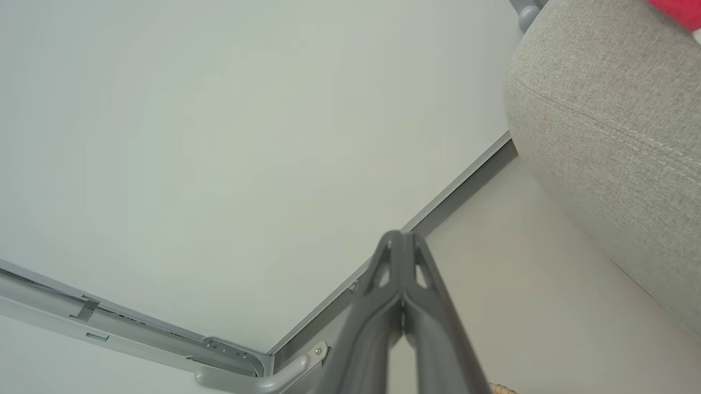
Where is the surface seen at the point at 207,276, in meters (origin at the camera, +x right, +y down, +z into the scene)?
(-0.301, 0.170, 0.775)

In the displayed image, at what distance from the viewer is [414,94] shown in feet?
2.030

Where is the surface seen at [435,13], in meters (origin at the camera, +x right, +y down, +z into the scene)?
(0.135, -0.291, 0.557)

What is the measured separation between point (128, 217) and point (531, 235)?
0.729 metres

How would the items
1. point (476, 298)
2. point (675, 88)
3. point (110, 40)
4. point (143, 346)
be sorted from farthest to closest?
1. point (143, 346)
2. point (476, 298)
3. point (110, 40)
4. point (675, 88)

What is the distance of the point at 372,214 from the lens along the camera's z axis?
74.2 cm

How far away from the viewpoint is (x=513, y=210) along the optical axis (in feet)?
2.136

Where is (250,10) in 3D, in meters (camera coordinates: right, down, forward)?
(-0.142, -0.269, 0.533)

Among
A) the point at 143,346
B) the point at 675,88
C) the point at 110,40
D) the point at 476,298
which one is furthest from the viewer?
the point at 143,346

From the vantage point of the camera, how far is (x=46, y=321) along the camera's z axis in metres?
0.646

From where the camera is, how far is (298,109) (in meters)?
0.614

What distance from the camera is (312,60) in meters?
0.577

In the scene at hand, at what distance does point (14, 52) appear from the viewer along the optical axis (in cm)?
52.1

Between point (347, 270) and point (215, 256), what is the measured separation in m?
0.282

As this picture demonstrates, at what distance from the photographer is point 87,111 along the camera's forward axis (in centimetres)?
57.6

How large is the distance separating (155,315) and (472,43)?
2.810 feet

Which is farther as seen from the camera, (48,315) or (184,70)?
(48,315)

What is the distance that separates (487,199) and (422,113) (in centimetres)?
23.9

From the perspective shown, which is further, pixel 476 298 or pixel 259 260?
pixel 259 260

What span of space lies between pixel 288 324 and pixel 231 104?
1.792 ft

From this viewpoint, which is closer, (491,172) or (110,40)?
(110,40)

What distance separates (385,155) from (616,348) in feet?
1.546

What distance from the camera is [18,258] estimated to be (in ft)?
2.273
